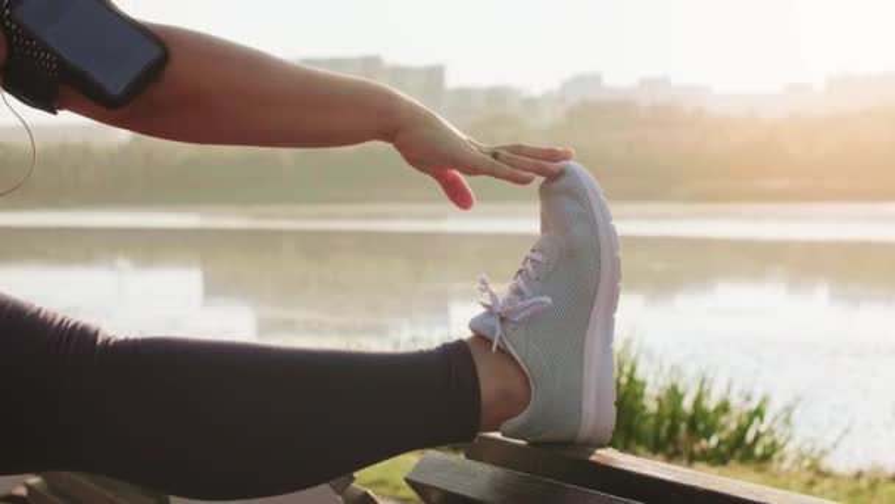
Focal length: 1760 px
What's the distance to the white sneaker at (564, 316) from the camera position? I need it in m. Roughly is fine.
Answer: 1.62 m
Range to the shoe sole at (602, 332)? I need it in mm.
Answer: 1623 mm
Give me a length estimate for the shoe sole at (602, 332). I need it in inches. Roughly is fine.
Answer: 10 in
